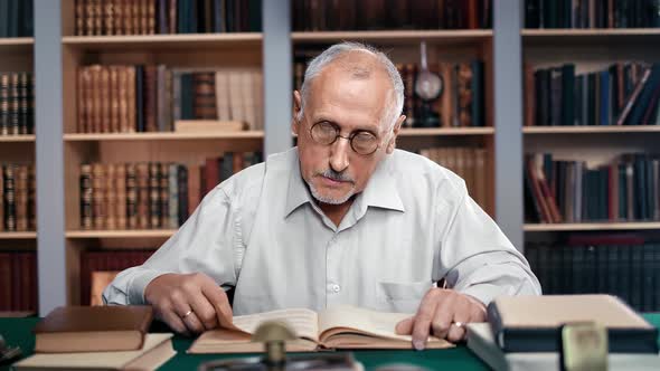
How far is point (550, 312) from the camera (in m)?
0.985
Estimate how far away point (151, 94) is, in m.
3.432
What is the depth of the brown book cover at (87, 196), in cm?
347.3
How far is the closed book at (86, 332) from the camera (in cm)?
106.0
